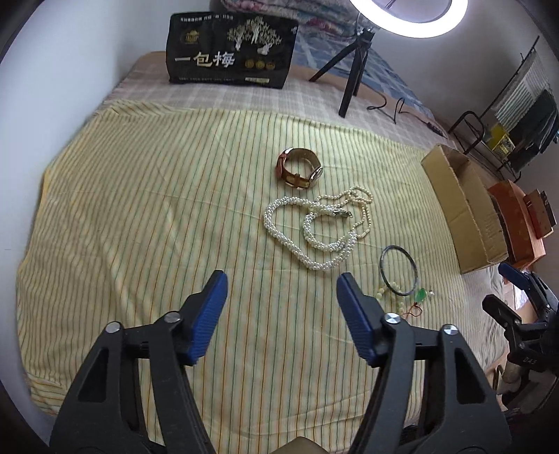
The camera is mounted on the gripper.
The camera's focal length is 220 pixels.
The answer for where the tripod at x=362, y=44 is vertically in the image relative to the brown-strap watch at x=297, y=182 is up.
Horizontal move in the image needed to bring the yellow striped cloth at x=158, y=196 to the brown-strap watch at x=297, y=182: right.
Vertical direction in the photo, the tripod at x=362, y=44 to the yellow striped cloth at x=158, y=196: down.
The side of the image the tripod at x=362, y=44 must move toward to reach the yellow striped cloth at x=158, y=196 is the left.
